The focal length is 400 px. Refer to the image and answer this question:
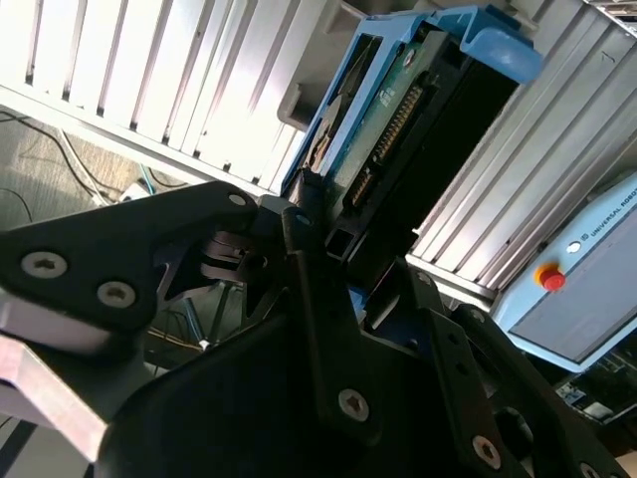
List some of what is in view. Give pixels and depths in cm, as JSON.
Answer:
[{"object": "disk", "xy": [399, 119], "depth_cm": 11.4}]

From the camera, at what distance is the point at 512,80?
99mm

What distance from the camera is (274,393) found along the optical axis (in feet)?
0.224

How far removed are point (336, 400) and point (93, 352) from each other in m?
0.041

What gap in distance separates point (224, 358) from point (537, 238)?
0.595 m

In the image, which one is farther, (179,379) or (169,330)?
(169,330)

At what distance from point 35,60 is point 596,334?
33.16 inches

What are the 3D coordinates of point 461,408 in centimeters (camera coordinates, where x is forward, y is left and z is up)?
(7.5, -2.8, -3.3)

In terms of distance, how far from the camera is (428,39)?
0.116 metres

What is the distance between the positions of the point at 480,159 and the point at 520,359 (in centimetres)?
44.4

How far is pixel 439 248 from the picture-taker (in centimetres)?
56.7

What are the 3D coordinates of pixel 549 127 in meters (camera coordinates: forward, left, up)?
(0.483, -0.288, 0.135)

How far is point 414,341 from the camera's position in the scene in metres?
0.101

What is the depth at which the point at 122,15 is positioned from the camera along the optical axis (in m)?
0.418

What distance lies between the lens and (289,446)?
61 millimetres

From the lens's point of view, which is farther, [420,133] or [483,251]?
[483,251]

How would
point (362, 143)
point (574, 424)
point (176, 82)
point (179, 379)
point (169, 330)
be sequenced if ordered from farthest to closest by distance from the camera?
point (169, 330) → point (176, 82) → point (362, 143) → point (574, 424) → point (179, 379)

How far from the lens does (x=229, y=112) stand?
0.469 meters
